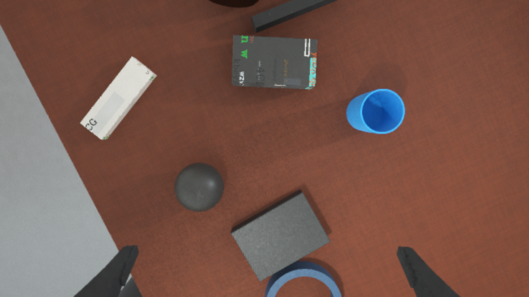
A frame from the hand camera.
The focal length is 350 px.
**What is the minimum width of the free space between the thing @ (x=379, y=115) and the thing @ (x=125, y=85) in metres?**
0.234 m

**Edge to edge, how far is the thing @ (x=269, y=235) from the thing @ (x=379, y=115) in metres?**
0.100 m

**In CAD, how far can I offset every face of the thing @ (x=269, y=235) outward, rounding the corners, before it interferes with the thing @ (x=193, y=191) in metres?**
0.039 m

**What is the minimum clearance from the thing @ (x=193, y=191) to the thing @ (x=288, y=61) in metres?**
0.097 m

